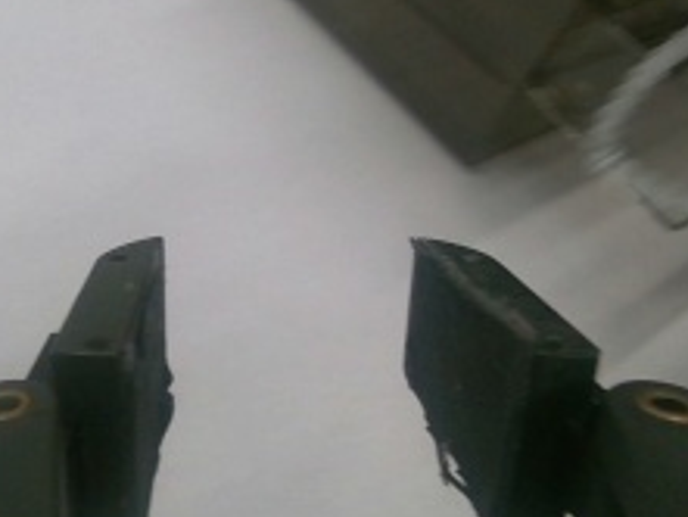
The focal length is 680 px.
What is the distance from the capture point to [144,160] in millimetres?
220

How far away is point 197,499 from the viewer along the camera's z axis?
15.8 cm

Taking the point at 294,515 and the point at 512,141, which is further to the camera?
the point at 512,141

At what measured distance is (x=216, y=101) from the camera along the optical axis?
0.25m

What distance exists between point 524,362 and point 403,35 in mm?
206

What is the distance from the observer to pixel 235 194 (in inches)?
8.73

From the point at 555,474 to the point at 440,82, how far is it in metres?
0.20

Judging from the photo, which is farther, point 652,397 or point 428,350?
point 428,350

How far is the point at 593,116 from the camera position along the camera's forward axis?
8.81 inches

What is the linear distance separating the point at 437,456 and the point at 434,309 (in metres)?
0.10

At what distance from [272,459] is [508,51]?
0.485 ft

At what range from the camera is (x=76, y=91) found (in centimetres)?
23.0

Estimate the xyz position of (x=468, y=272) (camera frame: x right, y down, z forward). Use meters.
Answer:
(0.016, 0.002, 0.093)

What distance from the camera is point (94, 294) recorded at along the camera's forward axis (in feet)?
0.27

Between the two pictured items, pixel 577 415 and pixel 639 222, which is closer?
pixel 577 415

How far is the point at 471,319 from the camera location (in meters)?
0.09

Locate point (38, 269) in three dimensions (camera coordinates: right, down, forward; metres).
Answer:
(-0.087, 0.003, 0.182)

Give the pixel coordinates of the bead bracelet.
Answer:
[652, 113]
